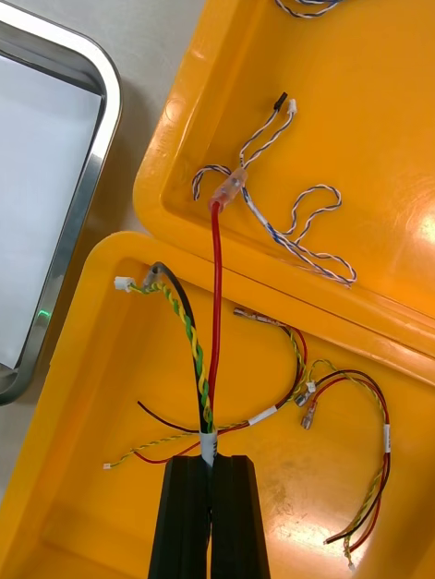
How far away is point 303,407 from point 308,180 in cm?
16.8

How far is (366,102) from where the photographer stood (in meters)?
0.243

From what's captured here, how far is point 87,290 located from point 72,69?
151mm

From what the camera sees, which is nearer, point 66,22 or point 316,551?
point 66,22

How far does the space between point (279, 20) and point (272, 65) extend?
2.7 cm

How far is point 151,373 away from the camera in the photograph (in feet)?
0.916

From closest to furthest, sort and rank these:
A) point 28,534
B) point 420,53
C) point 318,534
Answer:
point 420,53 < point 28,534 < point 318,534

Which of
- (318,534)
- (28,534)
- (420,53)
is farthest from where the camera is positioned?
(318,534)

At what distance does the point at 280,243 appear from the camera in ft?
0.811

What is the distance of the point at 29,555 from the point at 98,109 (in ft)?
1.154

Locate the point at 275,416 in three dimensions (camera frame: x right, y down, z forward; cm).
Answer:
(4.5, 9.9, 28.2)

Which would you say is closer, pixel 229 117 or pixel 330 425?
pixel 229 117

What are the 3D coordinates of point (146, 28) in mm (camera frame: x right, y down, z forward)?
(-48, -175, 241)

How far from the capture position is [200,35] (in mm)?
178

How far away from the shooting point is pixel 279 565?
0.305m

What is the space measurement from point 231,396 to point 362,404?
0.100 meters

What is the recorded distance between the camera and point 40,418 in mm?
218

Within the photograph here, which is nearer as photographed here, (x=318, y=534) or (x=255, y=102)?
(x=255, y=102)

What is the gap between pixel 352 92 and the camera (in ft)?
0.793

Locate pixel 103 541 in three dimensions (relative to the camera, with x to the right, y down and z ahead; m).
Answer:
(-0.097, 0.217, 0.307)

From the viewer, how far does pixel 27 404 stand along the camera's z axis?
29.1cm

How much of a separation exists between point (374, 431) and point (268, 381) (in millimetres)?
92

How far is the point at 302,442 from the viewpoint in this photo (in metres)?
0.285
